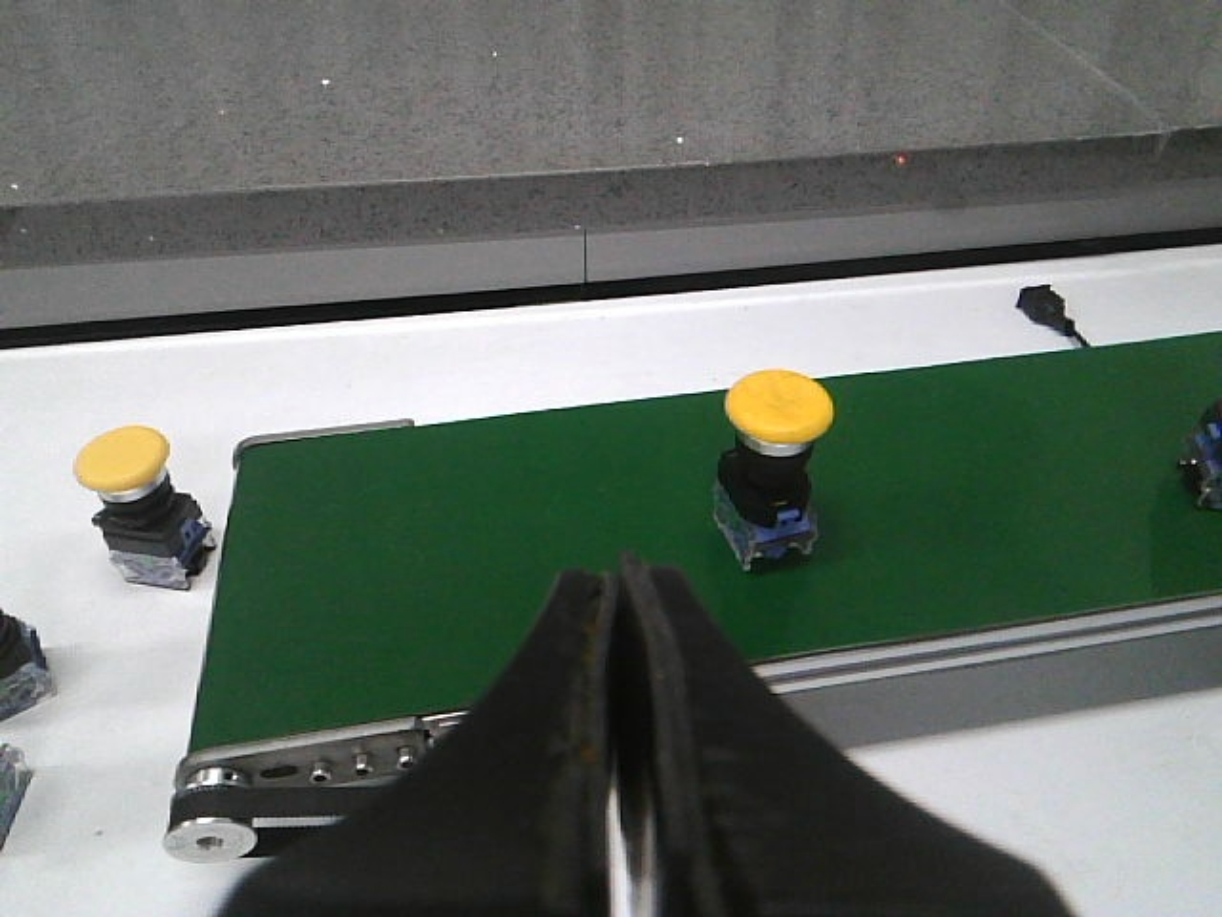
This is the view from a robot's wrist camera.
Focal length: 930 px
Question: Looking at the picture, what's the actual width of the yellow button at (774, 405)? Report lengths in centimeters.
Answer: Looks like 3.6 centimeters.

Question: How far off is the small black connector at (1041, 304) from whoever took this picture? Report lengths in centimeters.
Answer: Around 60.0 centimeters.

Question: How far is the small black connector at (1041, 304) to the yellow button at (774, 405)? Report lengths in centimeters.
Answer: Around 35.5 centimeters.

